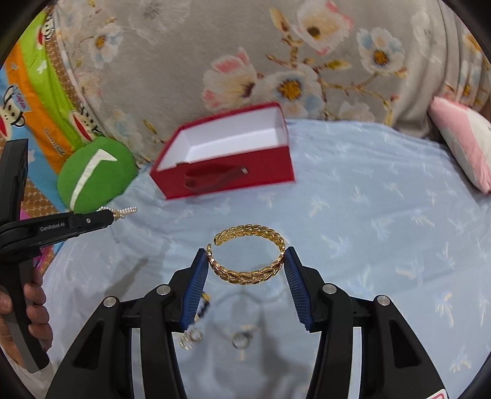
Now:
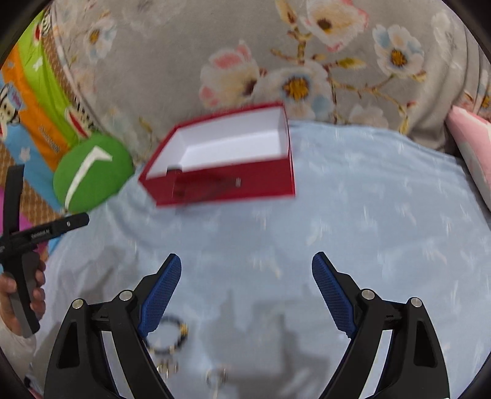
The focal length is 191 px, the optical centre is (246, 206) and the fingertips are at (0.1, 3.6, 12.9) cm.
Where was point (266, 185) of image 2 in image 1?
[269, 172]
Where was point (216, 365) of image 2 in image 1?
[241, 326]
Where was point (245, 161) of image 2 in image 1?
[249, 151]
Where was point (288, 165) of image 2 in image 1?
[288, 153]
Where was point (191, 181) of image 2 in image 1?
[200, 172]
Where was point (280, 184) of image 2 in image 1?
[281, 171]
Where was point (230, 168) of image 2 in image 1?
[237, 158]
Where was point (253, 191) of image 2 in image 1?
[257, 178]
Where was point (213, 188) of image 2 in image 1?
[221, 177]
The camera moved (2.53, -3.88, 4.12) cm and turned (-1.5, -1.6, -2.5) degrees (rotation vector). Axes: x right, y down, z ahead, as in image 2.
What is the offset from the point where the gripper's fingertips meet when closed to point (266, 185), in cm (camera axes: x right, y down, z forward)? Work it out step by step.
Match in image 1: (269, 172)
Lens distortion: small
With the camera's turn undone = (269, 172) rotated by (1.5, 1.6, 2.5) degrees = (276, 168)
Disparity in y = 168 - 185 = -17 px
Pixels from centre = 168 - 206 = -38 px
Depth = (focal length × move down - pixels from centre × move ahead) / disparity = (191 × (-3.88) - (-38) × 4.12) / (-17) = (-741.08 - (-156.56)) / (-17) = -584.52 / (-17) = 34.4 cm
Right of the camera = (x - centre x) × depth / focal length = (266 - 246) × 34.4 / 191 = 3.6 cm
Down from the camera = (y - centre y) × depth / focal length = (185 - 206) × 34.4 / 191 = -3.8 cm
From the fingertips = (right, down, depth) - fingertips = (3.6, -3.8, 34.4) - (0.1, 3.6, 12.9) = (3.5, -7.4, 21.5) cm
If I closed now, would that point be between the fingertips? no
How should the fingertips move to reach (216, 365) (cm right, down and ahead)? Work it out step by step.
Match in image 1: (241, 326)
Lens distortion: too large to triangulate
Estimated depth ≈ 15.1 cm
Right of the camera ≈ -3.3 cm
Down from the camera ≈ 17.2 cm
From the fingertips = (right, down, depth) - fingertips = (-3.3, 17.2, 15.1) - (0.1, 3.6, 12.9) = (-3.4, 13.6, 2.2) cm
If I closed now, would that point be between the fingertips? no
